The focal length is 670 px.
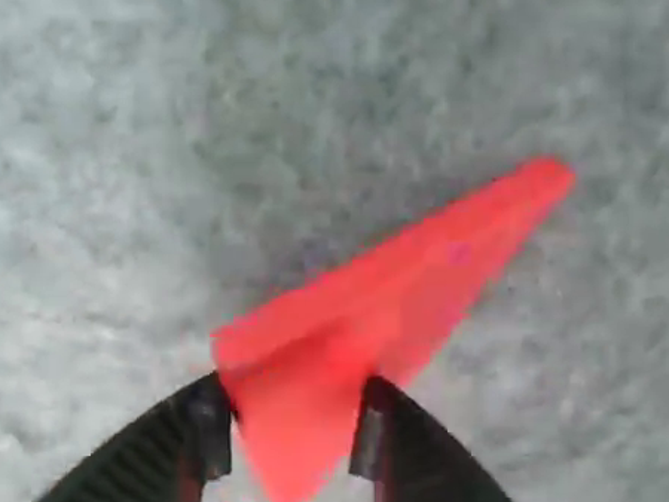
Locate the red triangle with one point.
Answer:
(400,291)

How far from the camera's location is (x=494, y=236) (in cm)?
12.5

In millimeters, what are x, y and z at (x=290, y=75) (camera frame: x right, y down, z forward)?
(-8, -31, 120)

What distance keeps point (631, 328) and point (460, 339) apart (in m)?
0.03

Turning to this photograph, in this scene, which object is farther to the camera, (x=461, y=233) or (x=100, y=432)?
(x=100, y=432)

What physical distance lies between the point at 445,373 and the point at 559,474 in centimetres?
3.6

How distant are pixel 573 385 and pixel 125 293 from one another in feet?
0.31

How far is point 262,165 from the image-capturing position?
126 mm

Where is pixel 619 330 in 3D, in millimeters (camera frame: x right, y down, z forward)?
(55, 16, 137)

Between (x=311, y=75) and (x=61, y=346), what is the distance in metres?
0.08

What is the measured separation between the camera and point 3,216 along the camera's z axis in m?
0.13

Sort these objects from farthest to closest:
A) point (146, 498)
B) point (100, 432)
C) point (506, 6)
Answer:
point (100, 432), point (506, 6), point (146, 498)

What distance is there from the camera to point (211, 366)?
143 millimetres

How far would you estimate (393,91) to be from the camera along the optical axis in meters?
0.12

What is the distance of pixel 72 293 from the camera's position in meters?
0.14

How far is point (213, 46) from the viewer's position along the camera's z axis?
118 mm

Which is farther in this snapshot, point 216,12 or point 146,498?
point 216,12

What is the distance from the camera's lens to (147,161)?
126mm
